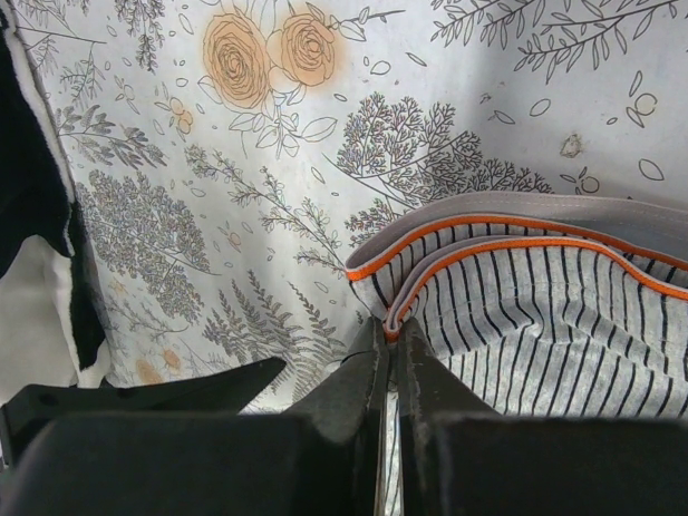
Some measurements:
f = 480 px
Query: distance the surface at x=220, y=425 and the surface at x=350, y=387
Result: 2 in
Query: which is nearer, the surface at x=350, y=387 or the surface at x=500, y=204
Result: The surface at x=350, y=387
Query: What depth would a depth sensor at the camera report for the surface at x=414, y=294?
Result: 6 in
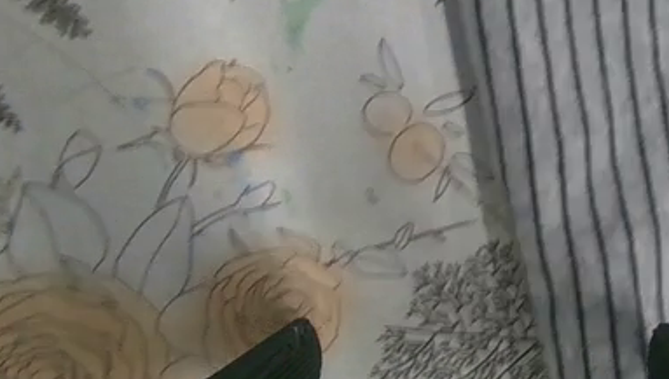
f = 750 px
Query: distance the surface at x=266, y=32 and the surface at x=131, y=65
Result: 1 in
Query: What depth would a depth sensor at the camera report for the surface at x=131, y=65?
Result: 6 in
